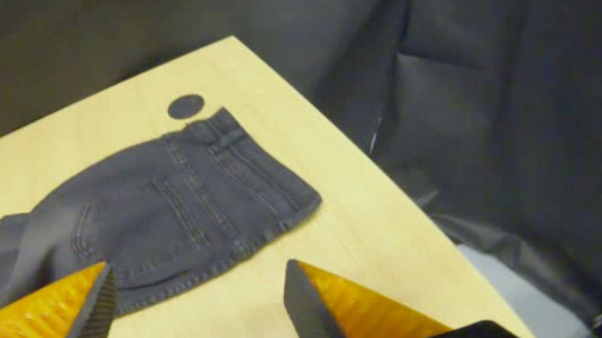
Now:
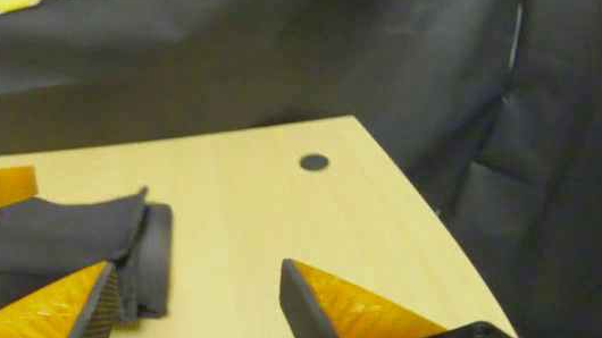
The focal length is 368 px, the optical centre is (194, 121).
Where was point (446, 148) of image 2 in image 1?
[361, 45]
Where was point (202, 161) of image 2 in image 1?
[61, 141]
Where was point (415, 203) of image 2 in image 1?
[326, 128]
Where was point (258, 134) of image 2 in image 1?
[120, 90]
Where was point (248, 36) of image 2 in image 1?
out of view
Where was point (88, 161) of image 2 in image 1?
out of view
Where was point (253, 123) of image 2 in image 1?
[110, 78]
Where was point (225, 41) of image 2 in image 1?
out of view
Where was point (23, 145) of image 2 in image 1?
out of view
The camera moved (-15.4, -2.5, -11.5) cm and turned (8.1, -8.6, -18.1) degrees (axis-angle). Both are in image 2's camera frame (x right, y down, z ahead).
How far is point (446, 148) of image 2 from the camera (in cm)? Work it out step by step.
In image 1: (361, 45)
Lens distortion: too large to triangulate
Estimated depth ≈ 75.0 cm
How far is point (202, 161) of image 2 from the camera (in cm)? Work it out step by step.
In image 1: (61, 141)
Lens distortion: too large to triangulate
Estimated depth ≈ 68.4 cm
